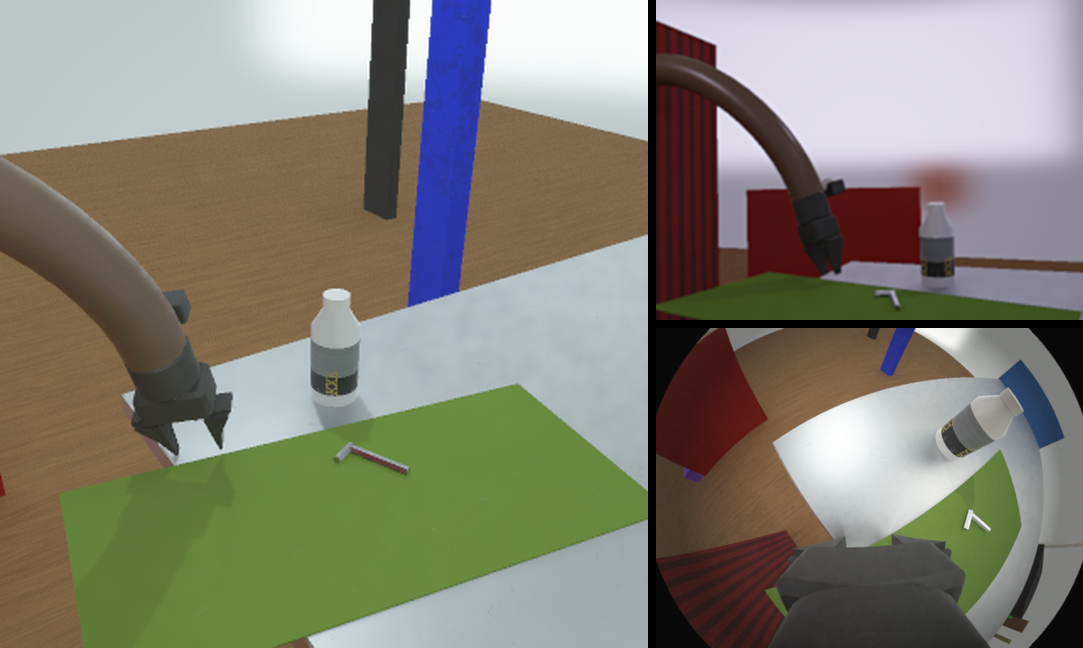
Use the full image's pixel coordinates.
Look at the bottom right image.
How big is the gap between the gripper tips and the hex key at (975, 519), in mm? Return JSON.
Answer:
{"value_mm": 165}
